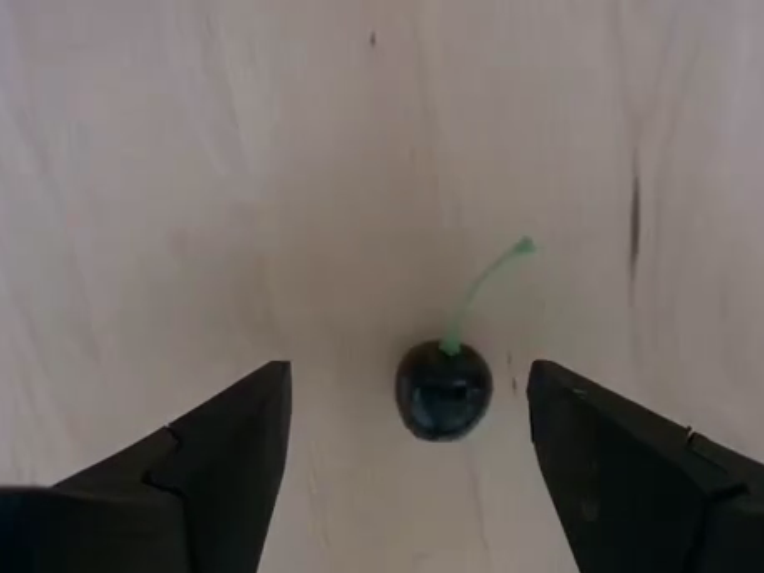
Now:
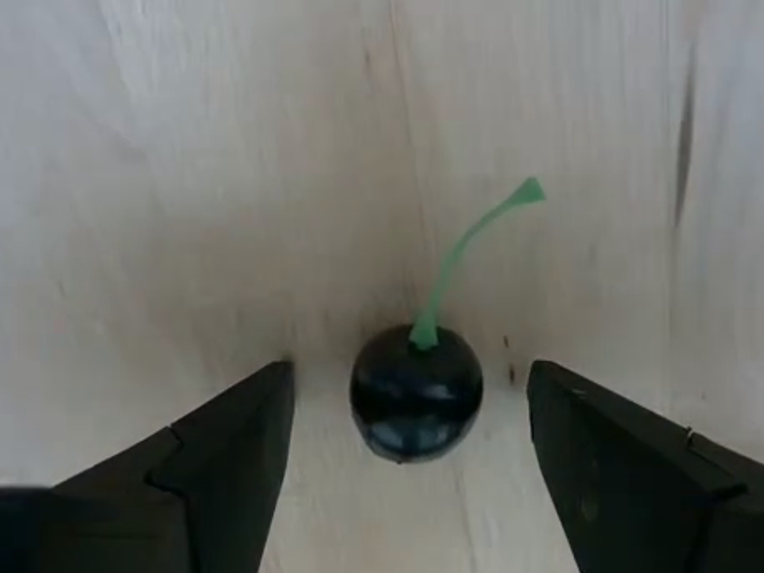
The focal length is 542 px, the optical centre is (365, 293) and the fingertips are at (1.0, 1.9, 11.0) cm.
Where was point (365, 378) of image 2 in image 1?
[406, 377]
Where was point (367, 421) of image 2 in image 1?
[407, 408]
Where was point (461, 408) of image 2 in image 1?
[477, 398]
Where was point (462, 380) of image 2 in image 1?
[478, 377]
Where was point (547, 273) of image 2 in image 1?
[539, 306]
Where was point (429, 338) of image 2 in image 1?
[454, 347]
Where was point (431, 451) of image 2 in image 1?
[453, 432]
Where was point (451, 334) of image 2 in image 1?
[469, 348]
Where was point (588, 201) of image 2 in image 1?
[567, 255]
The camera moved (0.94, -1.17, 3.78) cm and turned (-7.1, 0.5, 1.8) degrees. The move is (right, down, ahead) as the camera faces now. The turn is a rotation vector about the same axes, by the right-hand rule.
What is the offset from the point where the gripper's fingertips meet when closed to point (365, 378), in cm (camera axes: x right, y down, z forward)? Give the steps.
Match in image 1: (406, 377)
Lens distortion: small
Without the rotation = (406, 377) rotated by (7.1, -0.5, -1.8) degrees = (402, 308)
Shift in y = 308 - 378 = -70 px
Pixels from centre = 308 - 293 = 15 px
Depth = (focal length × move down - pixels from centre × move ahead) / shift = (542 × (-1.17) - 15 × 3.78) / (-70) = (-634.14 - 56.7) / (-70) = -690.84 / (-70) = 9.9 cm
Right of the camera = (x - centre x) × depth / focal length = (365 - 365) × 9.9 / 542 = 0.0 cm
Down from the camera = (y - centre y) × depth / focal length = (378 - 293) × 9.9 / 542 = 1.6 cm
From the fingertips = (right, down, depth) - fingertips = (0.0, 1.6, 9.9) - (1.0, 1.9, 11.0) = (-1.0, -0.3, -1.1) cm
Would closing now pinch that exact spot? yes
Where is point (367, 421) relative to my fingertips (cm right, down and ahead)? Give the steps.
Match in image 1: (407, 408)
Lens distortion: small
Without the rotation = (407, 408) rotated by (7.1, -0.5, -1.8) degrees = (404, 338)
Shift in y = 338 - 421 = -83 px
Pixels from centre = 338 - 293 = 45 px
Depth = (focal length × move down - pixels from centre × move ahead) / shift = (542 × (-1.17) - 45 × 3.78) / (-83) = (-634.14 - 170.1) / (-83) = -804.24 / (-83) = 9.7 cm
Right of the camera = (x - centre x) × depth / focal length = (367 - 365) × 9.7 / 542 = 0.0 cm
Down from the camera = (y - centre y) × depth / focal length = (421 - 293) × 9.7 / 542 = 2.3 cm
From the fingertips = (right, down, depth) - fingertips = (0.0, 2.3, 9.7) - (1.0, 1.9, 11.0) = (-1.0, 0.4, -1.3) cm
Would closing now pinch that exact spot? yes
